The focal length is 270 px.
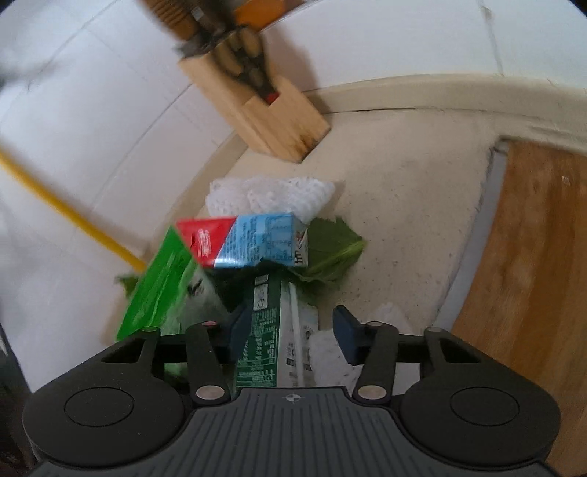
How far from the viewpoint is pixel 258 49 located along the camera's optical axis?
0.861 ft

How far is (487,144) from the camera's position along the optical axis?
19.9 cm

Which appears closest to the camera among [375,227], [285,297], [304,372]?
[304,372]

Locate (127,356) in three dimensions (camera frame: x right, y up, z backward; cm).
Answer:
(-5.3, -3.4, -7.0)

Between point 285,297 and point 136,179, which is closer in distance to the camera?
point 285,297

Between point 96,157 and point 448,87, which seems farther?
point 96,157

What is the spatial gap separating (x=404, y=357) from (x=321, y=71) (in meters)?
0.390

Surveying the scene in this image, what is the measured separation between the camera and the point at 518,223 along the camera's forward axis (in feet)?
0.435

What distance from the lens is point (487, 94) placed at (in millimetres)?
197

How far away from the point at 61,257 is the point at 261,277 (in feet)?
1.325

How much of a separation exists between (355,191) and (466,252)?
0.445 feet

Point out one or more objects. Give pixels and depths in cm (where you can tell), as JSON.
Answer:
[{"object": "bright green packet", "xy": [161, 290]}, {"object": "dark green carton", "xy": [272, 338], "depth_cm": 16.9}, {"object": "wooden board", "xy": [521, 257], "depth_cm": 12.3}, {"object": "red carton", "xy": [235, 242], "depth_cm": 20.4}]

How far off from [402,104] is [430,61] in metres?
0.074

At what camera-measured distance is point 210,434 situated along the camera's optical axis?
0.135ft

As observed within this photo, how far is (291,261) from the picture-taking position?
194mm

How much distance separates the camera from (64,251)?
34.7 centimetres

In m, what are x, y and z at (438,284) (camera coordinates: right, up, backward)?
(0.103, -0.026, -0.174)

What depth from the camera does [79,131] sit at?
31.3 centimetres
